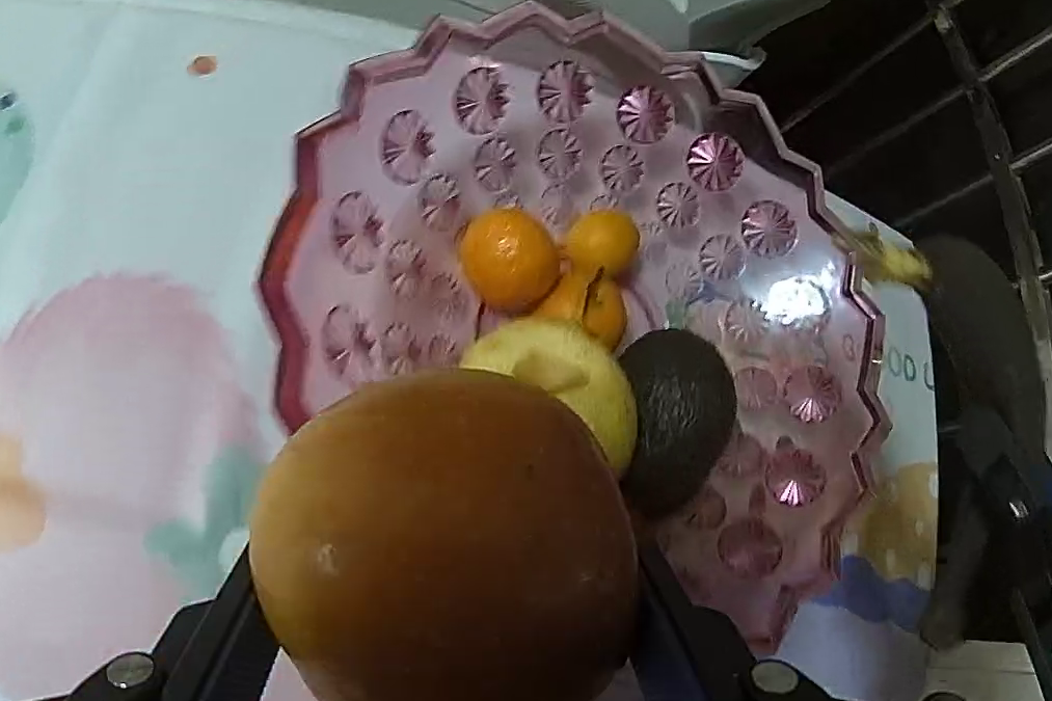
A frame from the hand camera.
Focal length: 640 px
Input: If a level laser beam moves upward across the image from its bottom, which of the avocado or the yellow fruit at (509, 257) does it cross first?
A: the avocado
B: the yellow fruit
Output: A: the avocado
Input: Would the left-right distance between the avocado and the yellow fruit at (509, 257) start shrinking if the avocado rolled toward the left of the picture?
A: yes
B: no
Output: A: yes
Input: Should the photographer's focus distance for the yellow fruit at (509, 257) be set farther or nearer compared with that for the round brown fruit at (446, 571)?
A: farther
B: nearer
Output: A: farther
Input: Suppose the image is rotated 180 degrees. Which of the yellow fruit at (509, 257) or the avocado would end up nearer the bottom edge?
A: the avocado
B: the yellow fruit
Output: B: the yellow fruit
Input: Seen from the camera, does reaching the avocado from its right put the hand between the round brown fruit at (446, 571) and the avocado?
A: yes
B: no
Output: B: no
